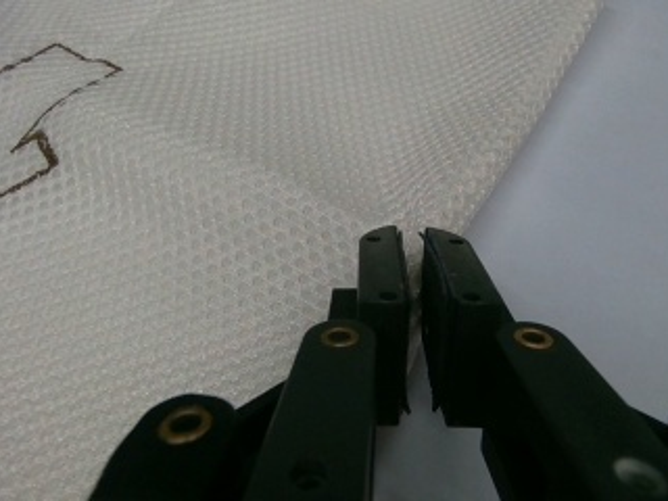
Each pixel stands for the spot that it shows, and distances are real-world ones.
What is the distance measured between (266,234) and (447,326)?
5.5 centimetres

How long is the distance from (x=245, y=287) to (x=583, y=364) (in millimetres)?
72

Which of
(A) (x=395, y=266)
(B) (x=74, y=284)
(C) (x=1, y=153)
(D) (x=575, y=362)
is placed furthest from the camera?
(C) (x=1, y=153)

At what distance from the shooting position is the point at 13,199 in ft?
0.428

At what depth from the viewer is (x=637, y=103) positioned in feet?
0.515

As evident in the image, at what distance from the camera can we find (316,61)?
0.170 metres

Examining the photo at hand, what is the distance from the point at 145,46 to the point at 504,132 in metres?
0.137

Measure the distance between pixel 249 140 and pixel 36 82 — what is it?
3.38 inches

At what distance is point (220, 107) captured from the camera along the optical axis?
15.6cm

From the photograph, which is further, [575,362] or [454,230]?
[454,230]

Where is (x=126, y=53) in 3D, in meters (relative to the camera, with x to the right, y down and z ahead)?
(-0.077, -0.074, 0.176)

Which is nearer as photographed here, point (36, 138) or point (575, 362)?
point (575, 362)

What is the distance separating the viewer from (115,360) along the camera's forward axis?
0.330 ft

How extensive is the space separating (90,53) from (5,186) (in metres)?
0.070

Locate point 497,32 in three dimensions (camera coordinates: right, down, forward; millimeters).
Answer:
(63, -84, 170)

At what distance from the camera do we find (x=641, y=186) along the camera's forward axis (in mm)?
138

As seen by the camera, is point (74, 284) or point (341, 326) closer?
point (341, 326)

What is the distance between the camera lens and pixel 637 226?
130 mm

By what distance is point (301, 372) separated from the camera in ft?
0.210

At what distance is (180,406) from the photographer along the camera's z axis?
64 mm

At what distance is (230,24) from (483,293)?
0.516 feet

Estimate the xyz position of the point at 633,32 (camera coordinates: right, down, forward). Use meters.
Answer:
(0.124, -0.091, 0.177)

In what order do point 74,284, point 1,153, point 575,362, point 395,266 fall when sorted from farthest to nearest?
point 1,153 → point 74,284 → point 395,266 → point 575,362
